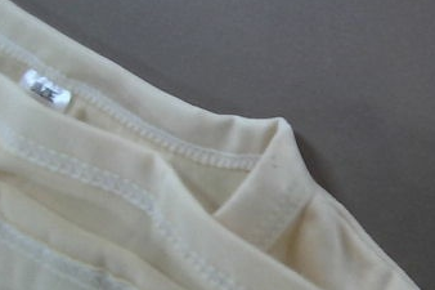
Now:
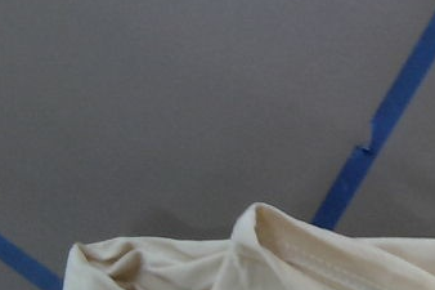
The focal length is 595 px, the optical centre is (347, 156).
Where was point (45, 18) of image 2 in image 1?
out of view
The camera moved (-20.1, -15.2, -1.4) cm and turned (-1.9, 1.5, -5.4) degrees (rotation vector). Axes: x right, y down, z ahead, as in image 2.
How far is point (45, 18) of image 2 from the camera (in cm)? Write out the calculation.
Match in image 1: out of view, so can't triangulate
Depth by eye: about 26.0 cm
